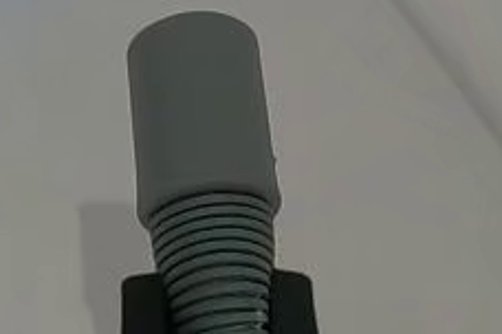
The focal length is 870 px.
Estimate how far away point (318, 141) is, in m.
0.425
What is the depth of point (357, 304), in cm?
37.0
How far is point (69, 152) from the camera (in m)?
0.338
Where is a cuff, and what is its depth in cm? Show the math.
Position in the image: (201, 117)
Endpoints: (132, 123), (268, 109)
Span in the image = √((268 - 132)² + (123 - 109)²) = 137 px
True span ≈ 2.9 cm
Depth = focal length × true span / span in the image = 870 × 2.9 / 137 = 18.4 cm
